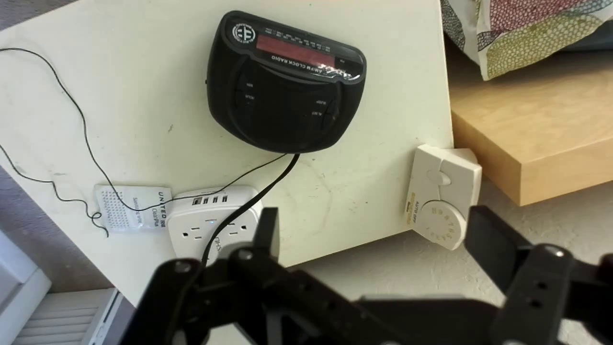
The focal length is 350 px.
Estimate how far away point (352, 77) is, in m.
0.305
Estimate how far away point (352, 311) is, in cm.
8.2
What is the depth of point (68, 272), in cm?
134.1
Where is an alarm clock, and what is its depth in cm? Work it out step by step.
Position in the image: (287, 88)
Endpoints: (207, 66), (355, 112)
Size in the image = √((355 - 207)² + (112 - 66)²) = 155 px
Physical size ≈ 13.5 cm
Depth = focal length × physical size / size in the image = 350 × 13.5 / 155 = 30.5 cm
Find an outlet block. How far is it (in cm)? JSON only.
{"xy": [193, 217], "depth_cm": 36.1}
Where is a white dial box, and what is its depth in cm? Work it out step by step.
Position in the image: (443, 199)
Endpoints: (407, 189), (477, 202)
Size in the image = √((477 - 407)² + (202 - 189)²) = 71 px
Physical size ≈ 7.6 cm
Depth = focal length × physical size / size in the image = 350 × 7.6 / 71 = 37.5 cm
